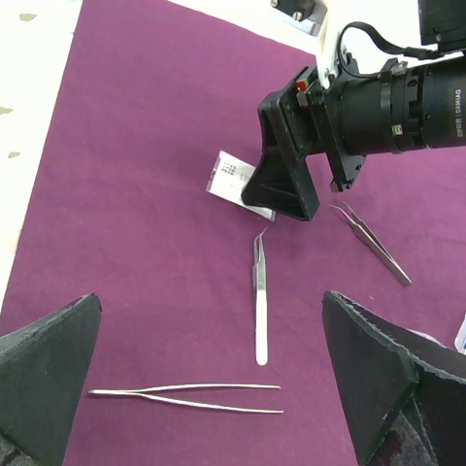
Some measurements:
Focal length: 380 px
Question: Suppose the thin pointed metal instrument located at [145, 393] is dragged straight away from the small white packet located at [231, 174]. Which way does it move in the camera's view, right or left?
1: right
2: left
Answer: 2

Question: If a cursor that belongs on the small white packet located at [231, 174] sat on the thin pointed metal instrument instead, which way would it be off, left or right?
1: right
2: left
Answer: 2

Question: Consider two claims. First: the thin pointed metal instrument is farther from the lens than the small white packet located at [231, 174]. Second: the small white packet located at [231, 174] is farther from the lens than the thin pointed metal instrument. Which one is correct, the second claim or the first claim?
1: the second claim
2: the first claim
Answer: 1

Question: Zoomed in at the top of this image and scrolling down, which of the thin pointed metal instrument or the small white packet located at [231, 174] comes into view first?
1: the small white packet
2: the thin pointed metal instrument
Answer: 1

